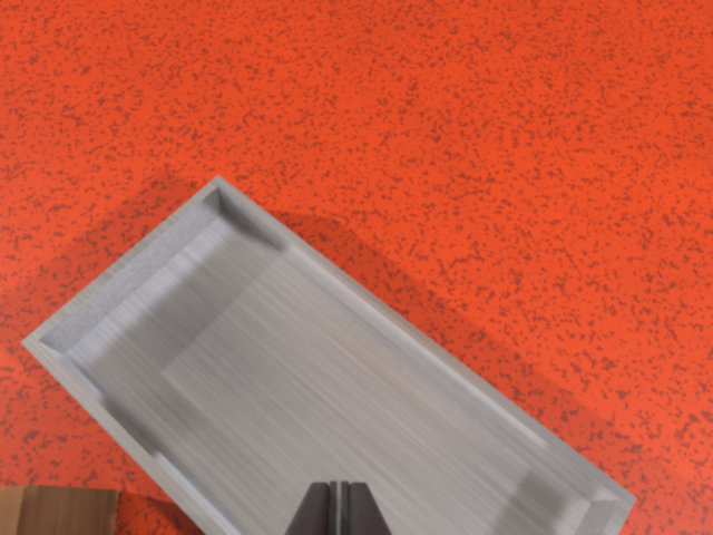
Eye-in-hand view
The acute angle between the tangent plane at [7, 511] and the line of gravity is 90 deg.
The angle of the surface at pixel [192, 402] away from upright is 90 deg.
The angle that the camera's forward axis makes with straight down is 25 deg.
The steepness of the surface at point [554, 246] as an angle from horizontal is 0 deg.
